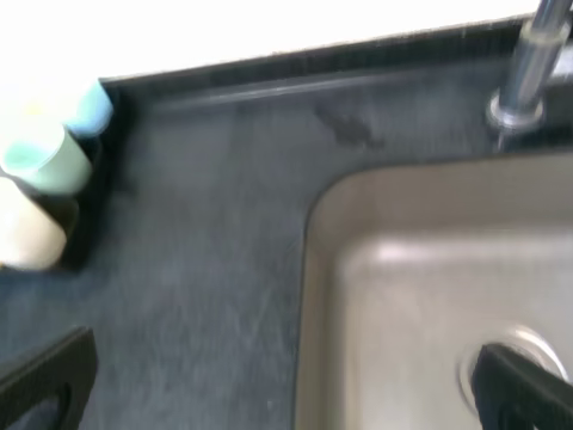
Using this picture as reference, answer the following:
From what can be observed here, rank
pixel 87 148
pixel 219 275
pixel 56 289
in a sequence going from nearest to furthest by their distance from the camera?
pixel 219 275 < pixel 56 289 < pixel 87 148

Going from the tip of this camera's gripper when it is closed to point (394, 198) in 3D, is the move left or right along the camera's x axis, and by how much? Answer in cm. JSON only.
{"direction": "right", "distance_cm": 11.0}

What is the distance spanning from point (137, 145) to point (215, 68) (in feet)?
0.447

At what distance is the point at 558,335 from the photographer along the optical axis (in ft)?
1.183

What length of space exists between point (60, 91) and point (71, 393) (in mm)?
456

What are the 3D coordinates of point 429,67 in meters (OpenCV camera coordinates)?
(0.162, -0.167, 0.444)

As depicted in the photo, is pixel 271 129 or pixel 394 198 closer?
pixel 394 198

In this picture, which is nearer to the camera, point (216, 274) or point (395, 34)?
point (216, 274)

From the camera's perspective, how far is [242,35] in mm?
457

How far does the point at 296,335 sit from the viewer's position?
341 millimetres

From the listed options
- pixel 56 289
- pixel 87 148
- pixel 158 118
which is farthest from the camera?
pixel 158 118

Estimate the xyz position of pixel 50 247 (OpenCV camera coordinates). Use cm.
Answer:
(-23.5, 3.3, 38.7)

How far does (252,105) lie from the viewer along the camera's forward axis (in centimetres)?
48.0

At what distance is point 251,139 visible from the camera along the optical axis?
45.5 cm

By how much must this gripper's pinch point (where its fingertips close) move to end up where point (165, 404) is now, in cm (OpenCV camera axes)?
(-10.5, 12.9, 23.9)

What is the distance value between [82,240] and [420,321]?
369 mm

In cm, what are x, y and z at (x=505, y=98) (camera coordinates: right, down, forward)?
(21.1, -11.2, 37.6)

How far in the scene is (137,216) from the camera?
17.35 inches

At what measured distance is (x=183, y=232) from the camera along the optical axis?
16.44 inches

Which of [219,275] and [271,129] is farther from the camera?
[271,129]

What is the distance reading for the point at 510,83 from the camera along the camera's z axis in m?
0.360

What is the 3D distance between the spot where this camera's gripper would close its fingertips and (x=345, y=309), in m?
0.335

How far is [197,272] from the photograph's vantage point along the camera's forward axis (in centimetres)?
39.1

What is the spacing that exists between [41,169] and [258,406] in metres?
0.319

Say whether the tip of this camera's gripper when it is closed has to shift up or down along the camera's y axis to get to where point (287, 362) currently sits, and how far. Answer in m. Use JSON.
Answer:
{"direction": "down", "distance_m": 0.090}

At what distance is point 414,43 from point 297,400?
37.8 centimetres

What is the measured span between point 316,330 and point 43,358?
32.2 centimetres
